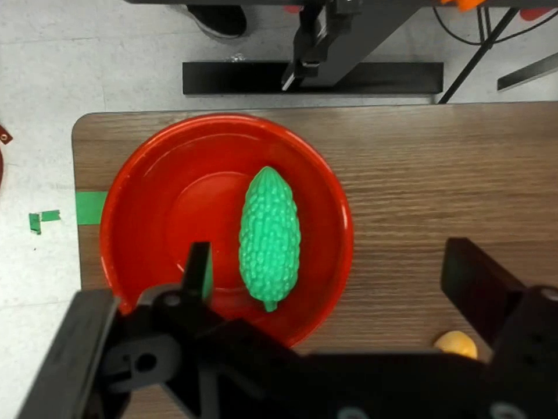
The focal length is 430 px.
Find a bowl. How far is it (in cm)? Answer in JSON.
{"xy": [195, 192], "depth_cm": 31.6}
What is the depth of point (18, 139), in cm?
101.4
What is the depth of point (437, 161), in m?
0.33
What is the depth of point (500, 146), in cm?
33.0
